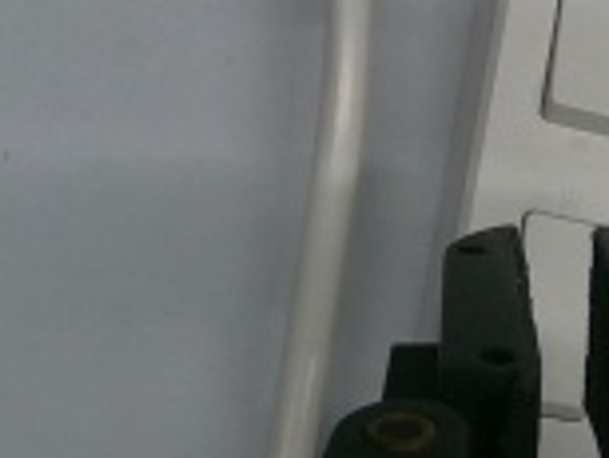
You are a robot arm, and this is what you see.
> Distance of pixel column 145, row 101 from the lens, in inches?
Its depth is about 6.1 in.
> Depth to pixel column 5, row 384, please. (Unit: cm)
The depth is 14.5 cm.
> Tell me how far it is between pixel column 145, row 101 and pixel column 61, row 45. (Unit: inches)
Around 0.6 in.
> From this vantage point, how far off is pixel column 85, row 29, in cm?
Approximately 15.8 cm.
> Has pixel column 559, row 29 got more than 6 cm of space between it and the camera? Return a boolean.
True
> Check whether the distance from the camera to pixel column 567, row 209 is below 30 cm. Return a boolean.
True
